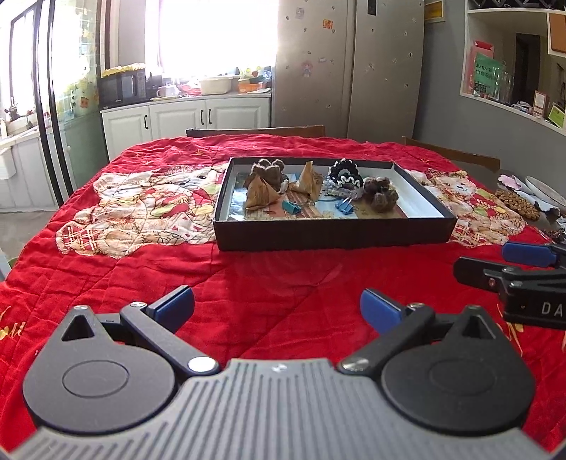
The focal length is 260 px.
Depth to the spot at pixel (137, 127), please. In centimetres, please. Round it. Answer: 171 centimetres
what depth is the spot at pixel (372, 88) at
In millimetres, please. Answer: 1345 millimetres
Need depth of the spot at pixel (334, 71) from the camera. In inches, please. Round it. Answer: 51 inches
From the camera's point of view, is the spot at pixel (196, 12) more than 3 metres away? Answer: no
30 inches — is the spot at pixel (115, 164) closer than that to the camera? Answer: yes
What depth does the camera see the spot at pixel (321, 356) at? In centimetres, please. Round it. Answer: 19 centimetres
